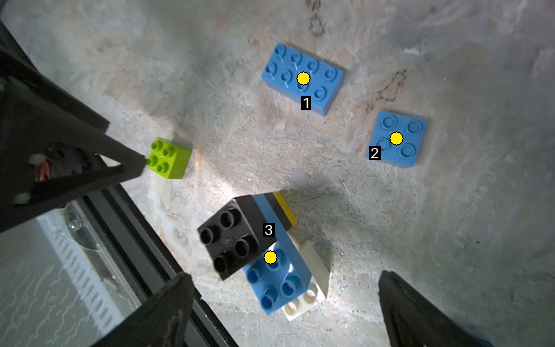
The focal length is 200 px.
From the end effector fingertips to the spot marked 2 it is 0.117 m.
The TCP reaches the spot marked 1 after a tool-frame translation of 0.015 m to the right, 0.080 m up and 0.107 m forward.
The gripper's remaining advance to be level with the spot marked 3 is 0.019 m.
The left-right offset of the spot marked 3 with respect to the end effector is 0.008 m to the left.
